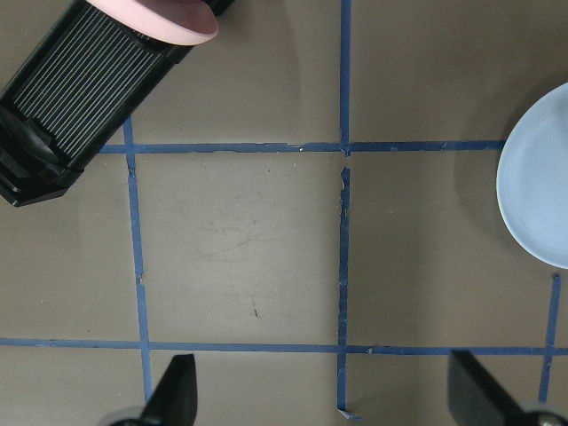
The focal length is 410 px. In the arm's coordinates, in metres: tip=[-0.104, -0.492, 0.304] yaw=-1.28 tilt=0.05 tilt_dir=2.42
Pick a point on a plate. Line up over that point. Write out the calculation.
Plate: at (533, 161)
Going straight down, the gripper lands at: (311, 226)
Offset right in the picture: about 0.238 m
Offset up in the picture: about 0.069 m
Picture right, in the arm's axes = (cos(yaw), sin(yaw)) = (cos(-1.28), sin(-1.28)) = (0.287, -0.958)
Picture up, in the arm's axes = (-sin(yaw), cos(yaw)) = (0.958, 0.287)
Move = offset right * picture right + offset up * picture up = 0.238 * (0.287, -0.958) + 0.069 * (0.958, 0.287) = (0.134, -0.208) m
Target = tip + move = (-0.104, -0.492) + (0.134, -0.208) = (0.030, -0.700) m
Distance to move = sqrt(0.134^2 + (-0.208)^2) = 0.247 m
Lined up to begin with (within 0.02 m)? 0.247 >= 0.02, so no
